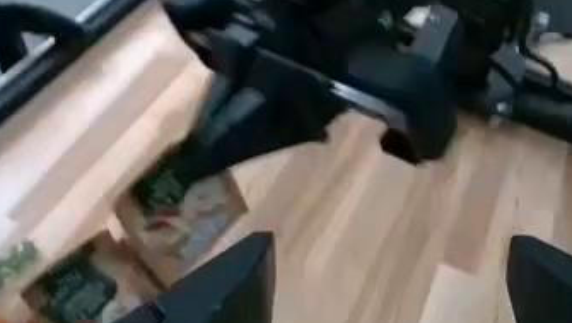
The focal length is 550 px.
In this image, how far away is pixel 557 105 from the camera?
0.563 metres

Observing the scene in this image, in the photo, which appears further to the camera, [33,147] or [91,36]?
[91,36]

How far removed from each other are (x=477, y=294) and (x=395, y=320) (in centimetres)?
7.7

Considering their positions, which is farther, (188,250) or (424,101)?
(188,250)

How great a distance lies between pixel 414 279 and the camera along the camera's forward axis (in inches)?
17.83

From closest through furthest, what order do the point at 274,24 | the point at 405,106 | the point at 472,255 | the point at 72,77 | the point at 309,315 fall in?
the point at 405,106 → the point at 274,24 → the point at 309,315 → the point at 472,255 → the point at 72,77

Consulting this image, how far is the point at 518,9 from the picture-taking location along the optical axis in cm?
48.6

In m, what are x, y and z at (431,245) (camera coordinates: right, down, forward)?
(0.128, 0.074, 0.475)

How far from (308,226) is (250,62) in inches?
8.67

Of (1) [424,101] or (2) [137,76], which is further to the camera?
(2) [137,76]

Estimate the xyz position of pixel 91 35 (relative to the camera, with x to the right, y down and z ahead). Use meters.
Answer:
(-0.196, -0.129, 0.594)

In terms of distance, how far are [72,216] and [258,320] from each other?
0.419 m

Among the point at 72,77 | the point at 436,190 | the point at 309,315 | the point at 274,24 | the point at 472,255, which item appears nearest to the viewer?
the point at 274,24

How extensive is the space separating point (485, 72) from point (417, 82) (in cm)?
37.3

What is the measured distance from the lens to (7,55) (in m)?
0.605

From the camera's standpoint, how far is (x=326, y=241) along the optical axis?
0.472 m

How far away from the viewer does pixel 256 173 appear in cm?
51.5

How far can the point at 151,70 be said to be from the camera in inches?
23.19

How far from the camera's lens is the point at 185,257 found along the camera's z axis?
11.83 inches

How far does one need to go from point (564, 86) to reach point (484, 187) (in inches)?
6.94

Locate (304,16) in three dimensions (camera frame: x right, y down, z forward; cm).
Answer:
(1.0, -7.4, 28.3)

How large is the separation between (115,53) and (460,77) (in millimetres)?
364

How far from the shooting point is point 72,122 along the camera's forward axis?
0.540 meters
